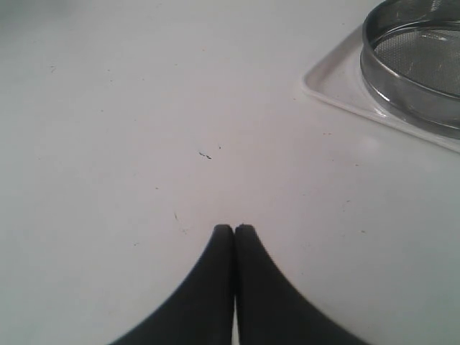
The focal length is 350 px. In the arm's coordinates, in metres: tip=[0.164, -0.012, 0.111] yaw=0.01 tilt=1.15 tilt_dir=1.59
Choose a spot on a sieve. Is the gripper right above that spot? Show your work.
Sieve: pixel (411, 36)
Spot straight below the gripper: below the image
Error right in the image ≈ 0.215 m
Error up in the image ≈ 0.342 m
Image right, in the arm's axes = (cos(yaw), sin(yaw)) = (cos(0.01), sin(0.01)) = (1.000, 0.010)
Image up, in the arm's axes = (-sin(yaw), cos(yaw)) = (-0.010, 1.000)
Move = error right · image right + error up · image up = 0.215 · (1.000, 0.010) + 0.342 · (-0.010, 1.000) = (0.212, 0.344) m
Target = tip + move = (0.164, -0.012) + (0.212, 0.344) = (0.376, 0.332) m
Length of the move = √(0.212² + 0.344²) = 0.404 m
Lined up (within 0.02 m)? 0.404 ≥ 0.02, so no
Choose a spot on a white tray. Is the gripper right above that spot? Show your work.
White tray: pixel (334, 82)
Spot straight below the gripper: below the image
Error right in the image ≈ 0.113 m
Error up in the image ≈ 0.271 m
Image right, in the arm's axes = (cos(yaw), sin(yaw)) = (cos(0.01), sin(0.01)) = (1.000, 0.010)
Image up, in the arm's axes = (-sin(yaw), cos(yaw)) = (-0.010, 1.000)
Move = error right · image right + error up · image up = 0.113 · (1.000, 0.010) + 0.271 · (-0.010, 1.000) = (0.110, 0.272) m
Target = tip + move = (0.164, -0.012) + (0.110, 0.272) = (0.274, 0.260) m
Length of the move = √(0.110² + 0.272²) = 0.293 m
Lined up (within 0.02 m)? 0.293 ≥ 0.02, so no
